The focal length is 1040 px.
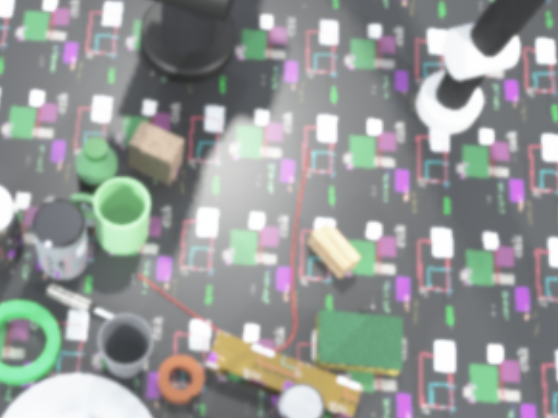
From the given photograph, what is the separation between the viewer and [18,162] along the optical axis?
1.427m

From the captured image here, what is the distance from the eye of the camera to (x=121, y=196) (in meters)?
1.384

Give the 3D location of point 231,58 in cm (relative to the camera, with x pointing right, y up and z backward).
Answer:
(-7.1, 22.0, -153.2)

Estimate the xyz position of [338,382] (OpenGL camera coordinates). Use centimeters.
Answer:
(7.5, -22.0, -132.8)

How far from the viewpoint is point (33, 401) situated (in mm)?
1281

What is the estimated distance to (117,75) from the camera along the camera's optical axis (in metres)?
1.503

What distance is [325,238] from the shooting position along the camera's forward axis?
4.604 ft

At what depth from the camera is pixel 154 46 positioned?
149.0 centimetres

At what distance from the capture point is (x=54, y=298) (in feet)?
4.417

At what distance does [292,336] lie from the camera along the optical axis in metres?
1.377

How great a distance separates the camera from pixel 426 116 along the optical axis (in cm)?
152.2

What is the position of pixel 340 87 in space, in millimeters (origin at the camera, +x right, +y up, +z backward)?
(88, 177, -1545)
